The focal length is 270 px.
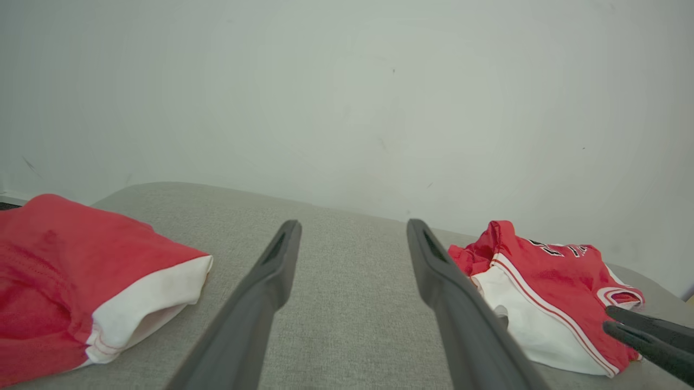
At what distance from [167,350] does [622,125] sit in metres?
1.011

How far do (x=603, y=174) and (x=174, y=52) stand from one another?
1113 mm

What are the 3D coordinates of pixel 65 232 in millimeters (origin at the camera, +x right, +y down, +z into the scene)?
(-179, 27, 161)

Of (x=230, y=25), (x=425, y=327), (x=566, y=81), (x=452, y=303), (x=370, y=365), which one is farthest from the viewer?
(x=566, y=81)

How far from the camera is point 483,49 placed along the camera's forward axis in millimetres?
574

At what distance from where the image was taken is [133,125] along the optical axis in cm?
58.3

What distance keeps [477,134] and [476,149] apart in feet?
0.127

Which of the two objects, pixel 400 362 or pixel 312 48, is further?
pixel 312 48

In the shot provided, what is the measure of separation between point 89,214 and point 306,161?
0.486 m

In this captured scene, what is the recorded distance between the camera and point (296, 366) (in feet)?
0.620

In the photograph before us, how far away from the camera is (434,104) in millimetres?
616

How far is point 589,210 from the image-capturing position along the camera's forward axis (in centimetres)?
76.6

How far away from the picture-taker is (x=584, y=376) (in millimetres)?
227

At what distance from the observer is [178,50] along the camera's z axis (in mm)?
532

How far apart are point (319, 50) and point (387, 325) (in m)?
0.531

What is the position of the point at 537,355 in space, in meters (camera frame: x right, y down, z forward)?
(0.176, 0.153, 0.238)

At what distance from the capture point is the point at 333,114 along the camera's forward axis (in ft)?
1.998

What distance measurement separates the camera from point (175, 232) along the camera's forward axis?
290mm

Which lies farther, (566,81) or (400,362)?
(566,81)

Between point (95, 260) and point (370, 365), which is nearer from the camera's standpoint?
point (95, 260)

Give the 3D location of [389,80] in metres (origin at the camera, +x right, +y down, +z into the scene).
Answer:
(0.095, -0.241, 0.588)

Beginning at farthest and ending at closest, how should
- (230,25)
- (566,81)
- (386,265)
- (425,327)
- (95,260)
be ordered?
(566,81) > (230,25) > (386,265) > (425,327) > (95,260)

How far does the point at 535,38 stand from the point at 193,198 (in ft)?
2.464
